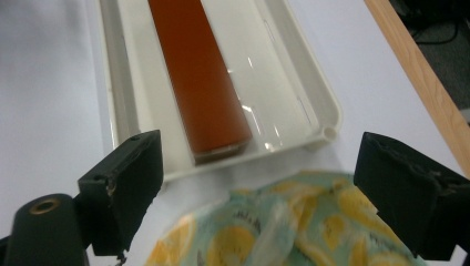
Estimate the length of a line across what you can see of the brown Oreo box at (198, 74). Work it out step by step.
Real size: about 4.7 cm
Endpoints: (172, 83), (225, 65)
Apparent size = sqrt((225 - 172)^2 + (83 - 65)^2) = 56 px
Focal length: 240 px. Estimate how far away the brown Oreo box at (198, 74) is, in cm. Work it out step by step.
Depth = focal length * real size / apparent size = 240 * 4.7 / 56 = 20.1 cm
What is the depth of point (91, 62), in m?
0.251
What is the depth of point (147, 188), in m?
0.082
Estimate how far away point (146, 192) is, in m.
0.081
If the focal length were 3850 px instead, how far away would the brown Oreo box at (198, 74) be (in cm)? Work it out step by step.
Depth = focal length * real size / apparent size = 3850 * 4.7 / 56 = 323.1 cm
